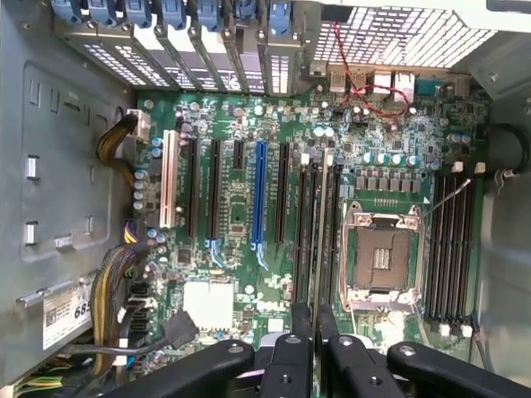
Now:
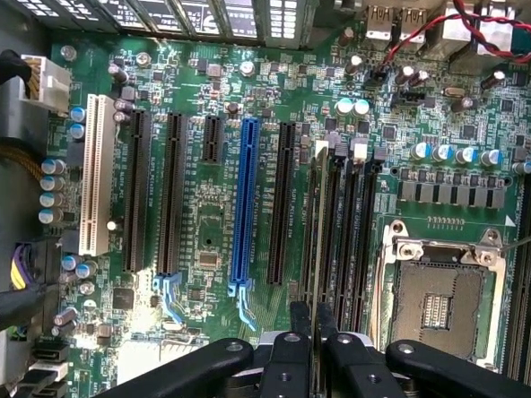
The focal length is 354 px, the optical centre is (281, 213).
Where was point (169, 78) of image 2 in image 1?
[210, 117]
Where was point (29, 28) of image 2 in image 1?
[126, 91]
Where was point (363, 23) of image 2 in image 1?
[328, 80]
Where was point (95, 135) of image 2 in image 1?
[168, 155]
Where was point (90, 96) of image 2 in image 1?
[165, 131]
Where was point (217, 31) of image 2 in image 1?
[239, 87]
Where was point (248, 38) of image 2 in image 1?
[258, 92]
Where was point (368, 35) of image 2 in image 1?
[331, 89]
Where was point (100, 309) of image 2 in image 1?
[169, 263]
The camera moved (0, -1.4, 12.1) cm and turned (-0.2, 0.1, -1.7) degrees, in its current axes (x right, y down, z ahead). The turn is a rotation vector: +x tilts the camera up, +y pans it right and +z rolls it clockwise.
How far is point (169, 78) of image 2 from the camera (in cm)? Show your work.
Same point in image 1: (210, 117)
Lens distortion: small
Without the rotation = (210, 117) rotated by (0.2, -0.1, 1.7) degrees = (212, 114)
Parallax in x = 212 - 169 = 43 px
Pixels from centre = 212 - 281 = -69 px
Depth = (focal length * move right - pixels from centre * move ahead) / parallax = (354 * 0 - (-69) * 12.1) / 43 = (0 - (-834.9)) / 43 = 834.9 / 43 = 19.4 cm
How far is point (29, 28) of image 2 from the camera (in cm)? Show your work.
Same point in image 1: (126, 91)
Lens distortion: small
Without the rotation = (126, 91) rotated by (0.2, -0.1, 1.7) degrees = (129, 85)
Parallax in x = 129 - 29 = 100 px
Pixels from centre = 129 - 281 = -152 px
Depth = (focal length * move right - pixels from centre * move ahead) / parallax = (354 * 0 - (-152) * 12.1) / 100 = (0 - (-1839.2)) / 100 = 1839.2 / 100 = 18.4 cm
